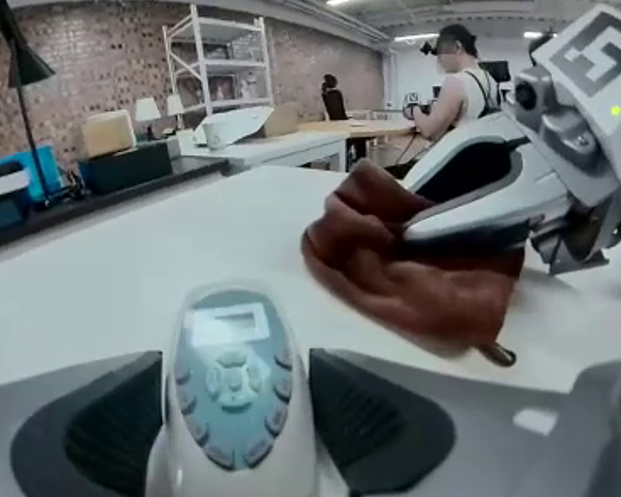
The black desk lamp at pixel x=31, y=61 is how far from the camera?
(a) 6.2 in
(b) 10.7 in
(b)
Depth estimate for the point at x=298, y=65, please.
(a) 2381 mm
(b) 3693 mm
(b)
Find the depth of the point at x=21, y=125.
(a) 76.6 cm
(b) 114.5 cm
(b)
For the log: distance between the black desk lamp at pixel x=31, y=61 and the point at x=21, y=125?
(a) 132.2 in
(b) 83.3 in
(b)
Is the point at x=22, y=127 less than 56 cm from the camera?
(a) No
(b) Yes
(a)
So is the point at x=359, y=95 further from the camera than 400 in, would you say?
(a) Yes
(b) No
(b)
